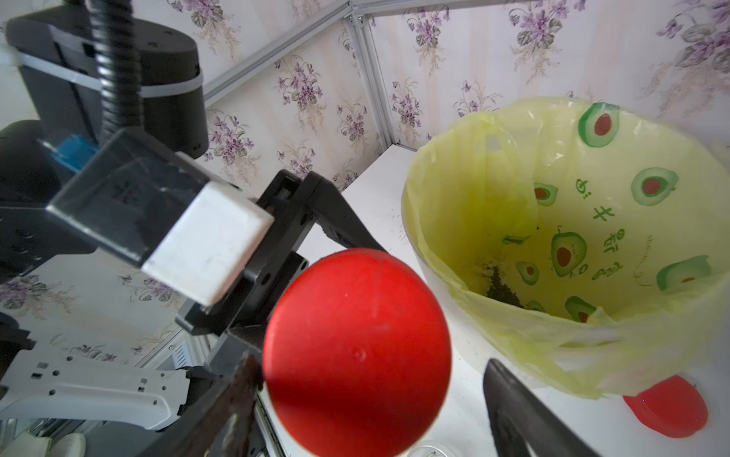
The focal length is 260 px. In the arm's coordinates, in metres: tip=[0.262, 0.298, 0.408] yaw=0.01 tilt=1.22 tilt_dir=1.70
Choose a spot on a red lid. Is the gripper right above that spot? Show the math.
Red lid: pixel (358, 346)
Spot straight below the gripper: (369, 373)
Offset right in the image ≈ 0.002 m
Offset up in the image ≈ 0.003 m
Image right, in the arm's axes = (cos(yaw), sin(yaw)) = (cos(0.01), sin(0.01)) = (1.000, 0.010)
Image up, in the arm's axes = (-sin(yaw), cos(yaw)) = (-0.010, 1.000)
Move = offset right × image right + offset up × image up = 0.002 × (1.000, 0.010) + 0.003 × (-0.010, 1.000) = (0.002, 0.003) m
Target = tip + move = (0.262, 0.298) + (0.002, 0.003) = (0.264, 0.301) m
Length of the move = √(0.002² + 0.003²) = 0.004 m
Lined up (within 0.02 m)? 0.004 < 0.02, so yes
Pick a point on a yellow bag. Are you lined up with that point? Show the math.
Yellow bag: pixel (564, 192)
Spot straight below the gripper: (369, 373)
Offset right in the image ≈ 0.209 m
Offset up in the image ≈ 0.234 m
Image right, in the arm's axes = (cos(yaw), sin(yaw)) = (cos(0.01), sin(0.01)) = (1.000, 0.010)
Image up, in the arm's axes = (-sin(yaw), cos(yaw)) = (-0.010, 1.000)
Move = offset right × image right + offset up × image up = 0.209 × (1.000, 0.010) + 0.234 × (-0.010, 1.000) = (0.207, 0.236) m
Target = tip + move = (0.262, 0.298) + (0.207, 0.236) = (0.469, 0.534) m
Length of the move = √(0.207² + 0.236²) = 0.314 m
Lined up (within 0.02 m)? 0.314 ≥ 0.02, so no
